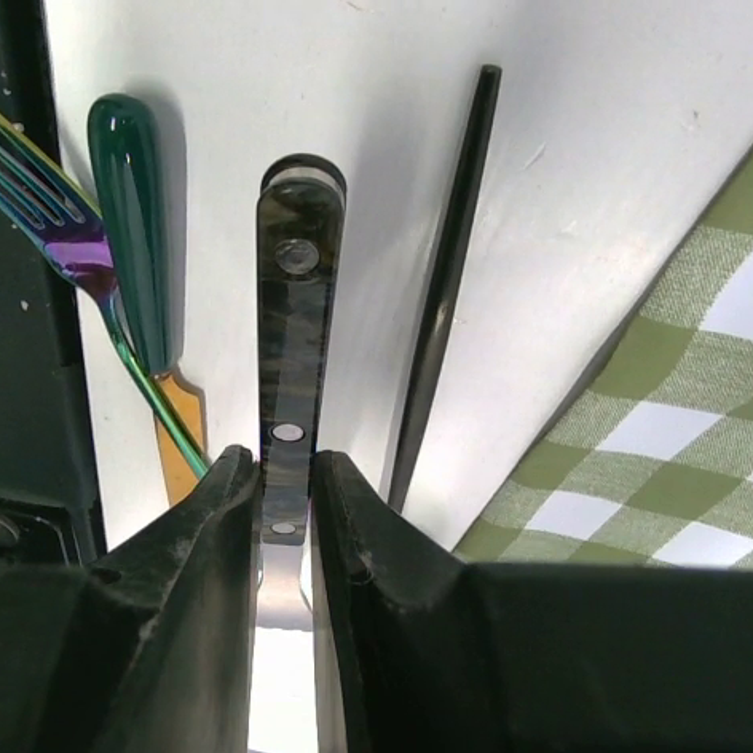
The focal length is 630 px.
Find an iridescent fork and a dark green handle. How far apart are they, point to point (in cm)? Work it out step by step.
Iridescent fork: at (23, 182), depth ≈ 14.4 cm
Dark green handle: at (122, 126), depth ≈ 12.6 cm
Gap in the image plane ≈ 2.9 cm
Depth gap = 14.4 - 12.6 = 1.8 cm
Total distance = √(gap in the image plane² + depth gap²) = √(2.9² + 1.8²) = 3.4 cm
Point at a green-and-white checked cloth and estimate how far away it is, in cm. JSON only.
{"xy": [675, 463], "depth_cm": 18.6}
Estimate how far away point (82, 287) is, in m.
0.172
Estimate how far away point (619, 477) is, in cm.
19.5
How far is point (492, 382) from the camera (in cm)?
17.5
